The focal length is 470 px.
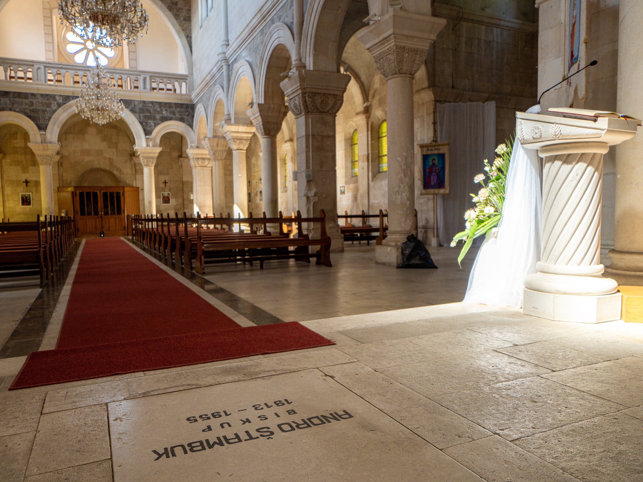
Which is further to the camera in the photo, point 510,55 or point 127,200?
point 127,200

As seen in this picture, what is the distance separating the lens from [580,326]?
121 inches

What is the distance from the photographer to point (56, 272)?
7.57 meters

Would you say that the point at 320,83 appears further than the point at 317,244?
Yes

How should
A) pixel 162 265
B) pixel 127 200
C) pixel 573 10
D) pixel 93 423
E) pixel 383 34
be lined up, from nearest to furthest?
pixel 93 423, pixel 573 10, pixel 383 34, pixel 162 265, pixel 127 200

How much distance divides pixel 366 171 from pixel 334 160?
16.0ft

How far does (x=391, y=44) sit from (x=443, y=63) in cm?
460

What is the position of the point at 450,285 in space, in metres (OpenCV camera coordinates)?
(1.43, 0.50, 5.22)

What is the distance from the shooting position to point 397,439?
1.64 m

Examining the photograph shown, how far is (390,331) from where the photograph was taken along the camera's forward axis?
3.06 m

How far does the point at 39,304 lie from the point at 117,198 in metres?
17.4

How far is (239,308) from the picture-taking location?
13.9ft

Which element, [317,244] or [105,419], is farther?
[317,244]

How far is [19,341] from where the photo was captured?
3.33 m

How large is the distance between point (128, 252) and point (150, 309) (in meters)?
7.42

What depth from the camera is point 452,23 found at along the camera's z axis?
35.8ft

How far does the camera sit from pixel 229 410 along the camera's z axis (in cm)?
191

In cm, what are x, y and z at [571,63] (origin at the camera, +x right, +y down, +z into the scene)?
(241, -171, 452)

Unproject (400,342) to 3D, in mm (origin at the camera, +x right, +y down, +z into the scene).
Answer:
(466, 605, 2784)

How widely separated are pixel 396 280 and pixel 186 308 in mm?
2572

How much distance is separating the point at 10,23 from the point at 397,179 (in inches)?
779

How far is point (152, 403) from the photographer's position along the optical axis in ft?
6.56

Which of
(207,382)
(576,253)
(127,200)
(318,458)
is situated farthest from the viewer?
(127,200)
